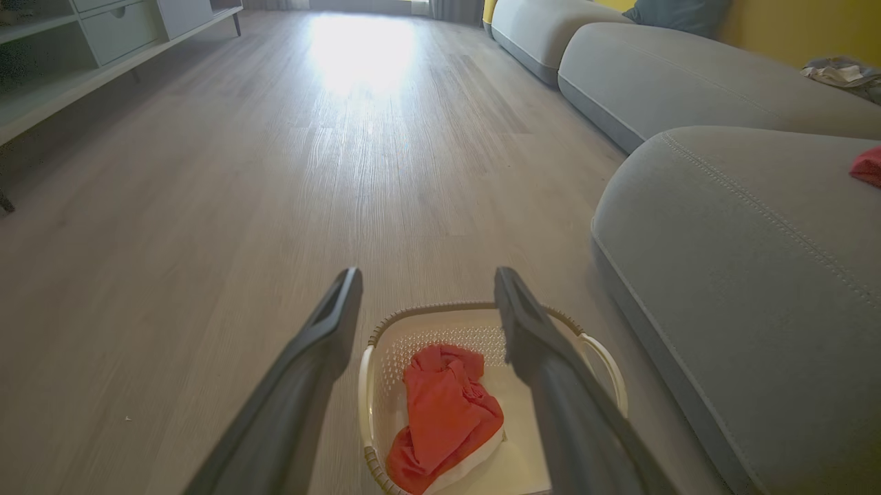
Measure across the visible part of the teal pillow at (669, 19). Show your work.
Actual size ≈ 35.7 cm
Edge pixels: (631, 19), (723, 19)
Apparent size = 723 - 631 = 92 px
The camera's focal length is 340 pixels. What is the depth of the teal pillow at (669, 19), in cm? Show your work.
Distance from the camera = focal length * actual size / apparent size = 340 * 35.7 / 92 = 131.9 cm
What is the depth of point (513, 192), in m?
0.953
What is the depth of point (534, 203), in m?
0.921
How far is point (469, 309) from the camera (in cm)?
47.3
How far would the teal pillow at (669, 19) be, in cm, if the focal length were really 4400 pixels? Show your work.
Distance from the camera = focal length * actual size / apparent size = 4400 * 35.7 / 92 = 1707.4 cm
